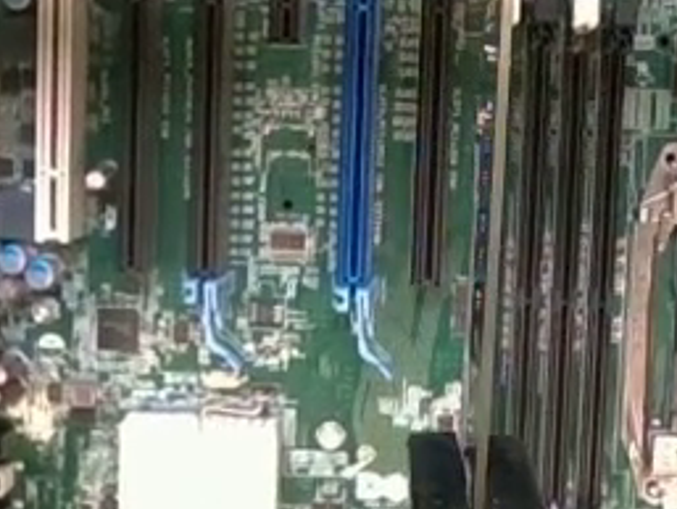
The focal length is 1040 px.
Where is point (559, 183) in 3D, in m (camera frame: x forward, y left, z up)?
(0.282, -0.061, 0.020)

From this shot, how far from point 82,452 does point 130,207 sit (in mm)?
74

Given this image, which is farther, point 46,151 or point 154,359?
point 154,359

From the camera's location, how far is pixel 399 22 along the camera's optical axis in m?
0.280

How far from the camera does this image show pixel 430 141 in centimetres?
27.6

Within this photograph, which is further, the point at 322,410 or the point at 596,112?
the point at 322,410

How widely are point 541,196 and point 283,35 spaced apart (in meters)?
0.083

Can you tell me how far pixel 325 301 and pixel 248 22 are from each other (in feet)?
0.265

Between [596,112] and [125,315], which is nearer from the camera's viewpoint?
[596,112]

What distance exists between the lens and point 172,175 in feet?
0.959

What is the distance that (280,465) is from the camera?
0.303 metres

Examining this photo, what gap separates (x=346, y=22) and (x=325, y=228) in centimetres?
5.8

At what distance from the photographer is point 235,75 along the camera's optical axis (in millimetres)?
286

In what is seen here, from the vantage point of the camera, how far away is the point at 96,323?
0.987 feet

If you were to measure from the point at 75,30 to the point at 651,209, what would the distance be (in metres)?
0.164

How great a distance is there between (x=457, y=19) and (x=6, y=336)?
15.5 centimetres

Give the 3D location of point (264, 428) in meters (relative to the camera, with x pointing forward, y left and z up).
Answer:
(0.295, 0.020, -0.048)

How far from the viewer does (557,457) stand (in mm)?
294

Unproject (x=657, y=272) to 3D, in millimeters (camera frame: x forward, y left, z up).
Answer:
(286, -89, -5)

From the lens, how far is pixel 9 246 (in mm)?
290

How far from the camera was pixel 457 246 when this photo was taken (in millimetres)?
289
